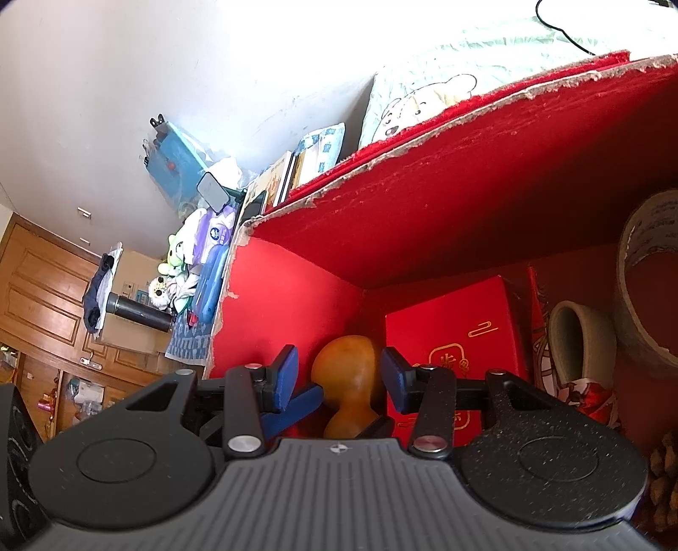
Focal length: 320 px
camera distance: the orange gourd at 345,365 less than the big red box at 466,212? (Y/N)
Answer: N
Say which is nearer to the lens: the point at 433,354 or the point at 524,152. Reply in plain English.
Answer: That's the point at 524,152.
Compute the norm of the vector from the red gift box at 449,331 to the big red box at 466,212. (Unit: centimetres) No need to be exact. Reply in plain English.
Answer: Just about 6 cm.
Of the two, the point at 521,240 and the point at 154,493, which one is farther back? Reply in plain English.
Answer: The point at 521,240, I'd say.
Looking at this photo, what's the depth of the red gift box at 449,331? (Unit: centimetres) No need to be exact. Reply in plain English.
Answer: It's 16 cm away.
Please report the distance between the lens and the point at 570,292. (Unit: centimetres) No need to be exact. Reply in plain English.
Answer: It's 16 cm away.
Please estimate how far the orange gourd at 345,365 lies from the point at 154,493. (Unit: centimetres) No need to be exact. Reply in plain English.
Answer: ~16 cm
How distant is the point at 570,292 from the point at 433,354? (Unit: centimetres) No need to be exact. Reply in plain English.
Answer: I'd say 10 cm.
